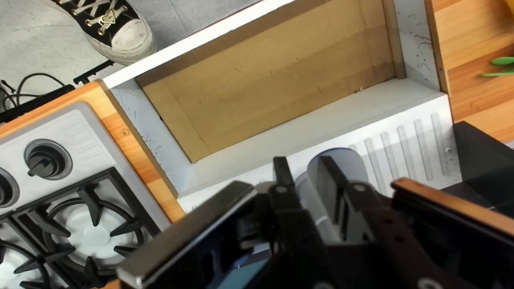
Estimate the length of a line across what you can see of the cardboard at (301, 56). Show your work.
Actual size ≈ 31.7 cm
Edges: (161, 117), (385, 21)
Size in pixels = √((385 - 161)² + (117 - 21)²) = 244 px
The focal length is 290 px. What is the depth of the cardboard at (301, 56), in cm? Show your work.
Distance = focal length × actual size / size in pixels = 290 × 31.7 / 244 = 37.7 cm
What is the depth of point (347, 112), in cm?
37.6
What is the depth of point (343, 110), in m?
0.387
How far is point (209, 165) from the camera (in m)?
0.419
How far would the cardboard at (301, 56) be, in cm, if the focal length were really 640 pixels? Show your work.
Distance = focal length × actual size / size in pixels = 640 × 31.7 / 244 = 83.1 cm
